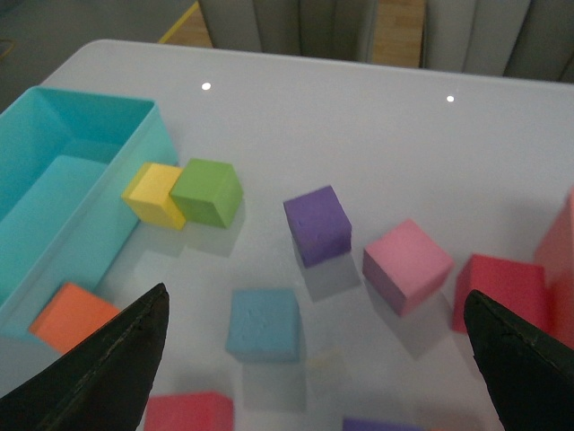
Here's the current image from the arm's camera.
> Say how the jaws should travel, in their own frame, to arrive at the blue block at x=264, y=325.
left: 3.0cm, down: 17.9cm, forward: 16.0cm
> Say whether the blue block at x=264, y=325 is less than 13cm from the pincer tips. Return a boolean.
false
